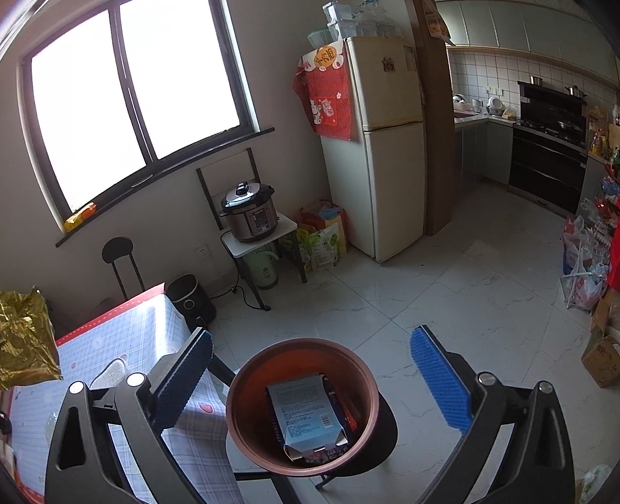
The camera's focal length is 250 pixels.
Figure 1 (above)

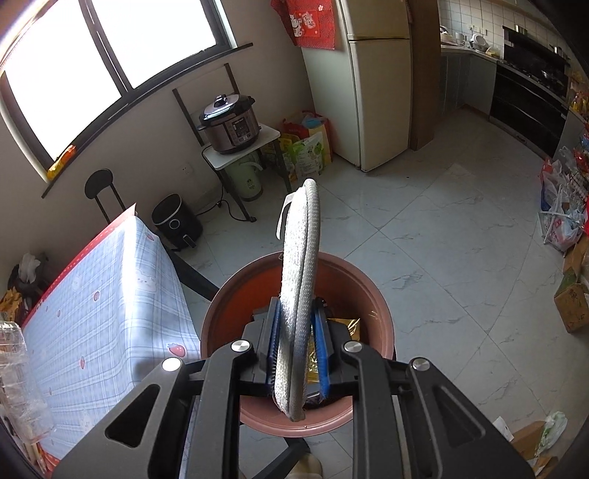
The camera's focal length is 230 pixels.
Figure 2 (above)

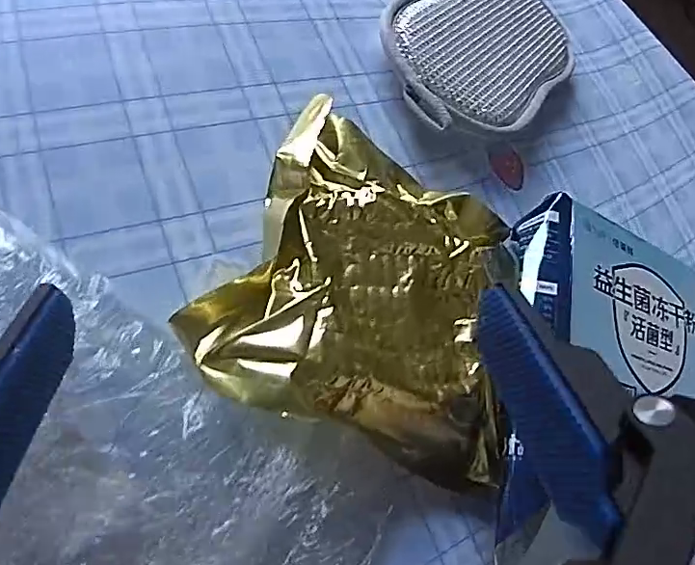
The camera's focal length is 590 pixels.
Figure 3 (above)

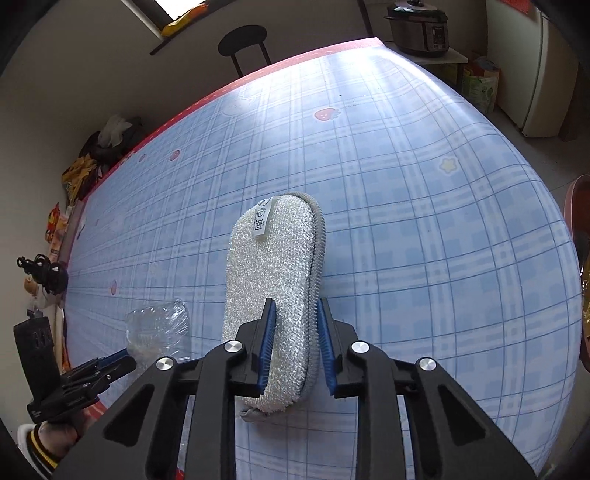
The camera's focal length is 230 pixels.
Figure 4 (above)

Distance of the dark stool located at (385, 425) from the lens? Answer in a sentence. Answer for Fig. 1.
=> As far as I can tell, the dark stool located at (385, 425) is 47.1 cm from the camera.
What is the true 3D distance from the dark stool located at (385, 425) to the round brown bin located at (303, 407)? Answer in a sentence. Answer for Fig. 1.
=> Between the dark stool located at (385, 425) and the round brown bin located at (303, 407), the distance is 25.2 cm.
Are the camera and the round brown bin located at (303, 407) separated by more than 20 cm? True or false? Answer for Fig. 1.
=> True.
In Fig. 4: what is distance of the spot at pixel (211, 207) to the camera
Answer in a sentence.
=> The scene depth at the spot at pixel (211, 207) is 23.7 cm.
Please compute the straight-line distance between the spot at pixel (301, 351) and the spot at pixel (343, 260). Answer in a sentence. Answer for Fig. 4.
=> Between the spot at pixel (301, 351) and the spot at pixel (343, 260), the distance is 7.7 cm.
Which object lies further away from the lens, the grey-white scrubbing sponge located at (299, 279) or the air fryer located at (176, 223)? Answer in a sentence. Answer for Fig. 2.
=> Given the grey-white scrubbing sponge located at (299, 279) and the air fryer located at (176, 223), the farther one from the lens is the air fryer.
